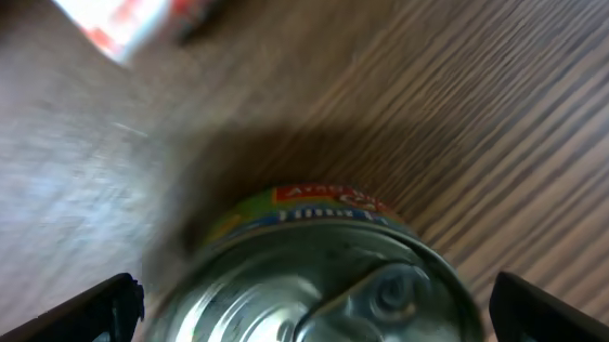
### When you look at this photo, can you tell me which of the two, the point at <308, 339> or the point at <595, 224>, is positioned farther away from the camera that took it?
the point at <595, 224>

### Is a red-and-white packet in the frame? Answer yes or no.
yes

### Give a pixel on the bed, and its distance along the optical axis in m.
I can't spot any bed.

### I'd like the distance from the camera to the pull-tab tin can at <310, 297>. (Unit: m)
about 0.076 meters

